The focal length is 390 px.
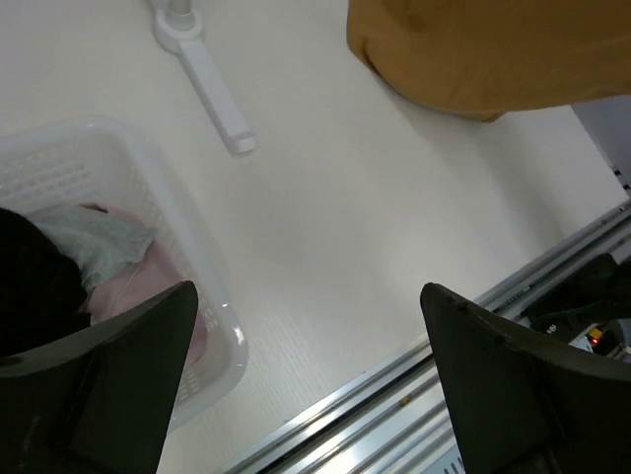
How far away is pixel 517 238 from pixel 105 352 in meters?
0.589

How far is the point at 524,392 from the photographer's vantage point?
0.256 feet

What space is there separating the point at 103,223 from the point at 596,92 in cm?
51.0

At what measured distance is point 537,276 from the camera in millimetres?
555

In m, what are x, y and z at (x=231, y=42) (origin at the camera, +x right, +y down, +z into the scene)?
(-0.115, -0.264, 0.510)

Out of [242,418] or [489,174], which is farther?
[489,174]

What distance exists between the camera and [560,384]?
0.218 feet

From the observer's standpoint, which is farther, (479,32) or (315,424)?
(479,32)

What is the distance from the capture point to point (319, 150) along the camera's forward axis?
50.5 cm

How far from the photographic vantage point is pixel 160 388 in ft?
0.365

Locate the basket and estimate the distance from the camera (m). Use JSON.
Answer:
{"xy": [118, 158], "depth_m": 0.341}

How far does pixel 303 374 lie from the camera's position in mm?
422

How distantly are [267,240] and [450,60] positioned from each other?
1.093 feet

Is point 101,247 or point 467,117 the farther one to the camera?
point 467,117

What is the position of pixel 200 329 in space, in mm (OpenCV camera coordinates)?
(-97, 74, 320)

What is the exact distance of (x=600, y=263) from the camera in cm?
57.2

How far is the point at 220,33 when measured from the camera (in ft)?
1.670

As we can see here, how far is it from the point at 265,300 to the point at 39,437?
0.370 metres
